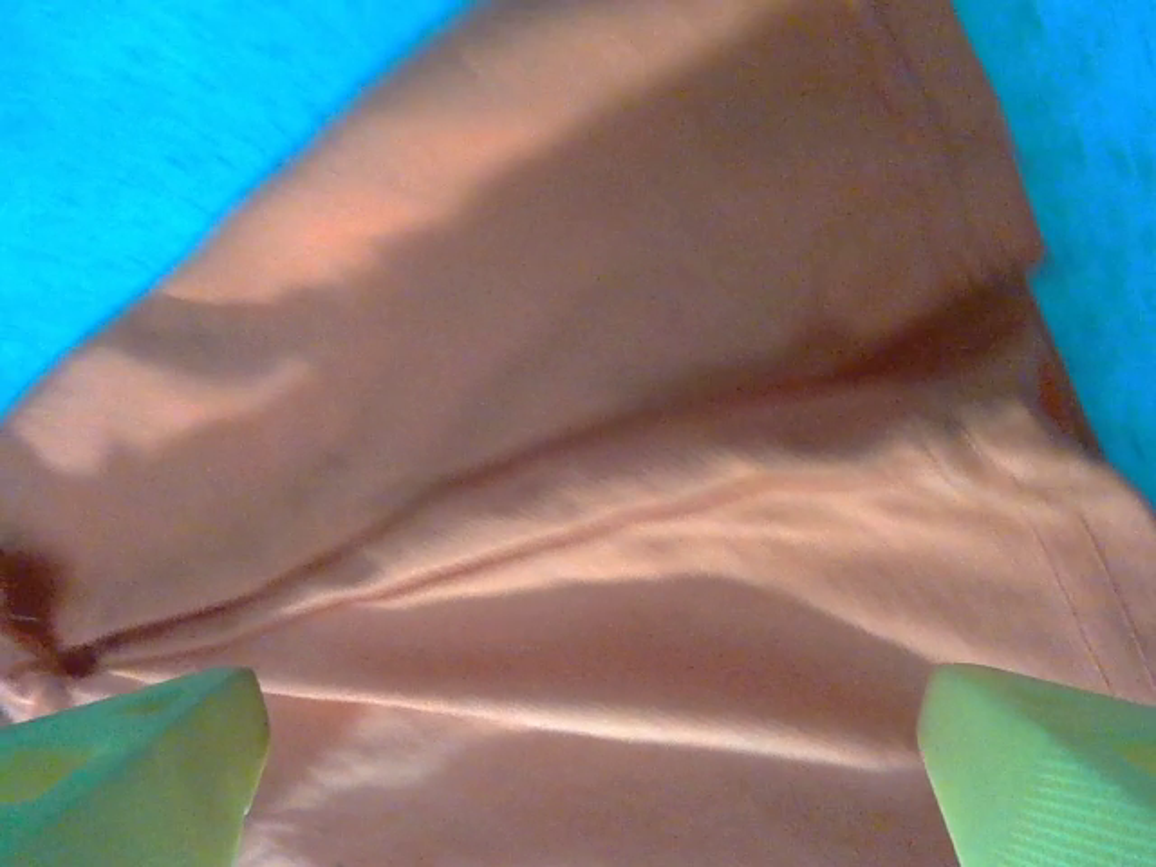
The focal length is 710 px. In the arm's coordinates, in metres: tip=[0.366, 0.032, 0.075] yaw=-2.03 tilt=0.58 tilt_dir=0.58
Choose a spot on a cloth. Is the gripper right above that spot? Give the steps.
Cloth: pixel (591, 443)
Spot straight below the gripper: (750, 548)
Gap right in the picture ≈ -0.038 m
Gap up in the picture ≈ 0.020 m
Picture right, in the arm's axes = (cos(yaw), sin(yaw)) = (cos(-2.03), sin(-2.03)) = (-0.443, -0.896)
Picture up, in the arm's axes = (-sin(yaw), cos(yaw)) = (0.896, -0.443)
Move = gap right · picture right + gap up · picture up = -0.038 · (-0.443, -0.896) + 0.020 · (0.896, -0.443) = (0.035, 0.025) m
Goal = tip + move = (0.366, 0.032) + (0.035, 0.025) = (0.401, 0.057) m
Length of the move = √(0.035² + 0.025²) = 0.043 m
Lined up (within 0.02 m)? 0.043 ≥ 0.02, so no
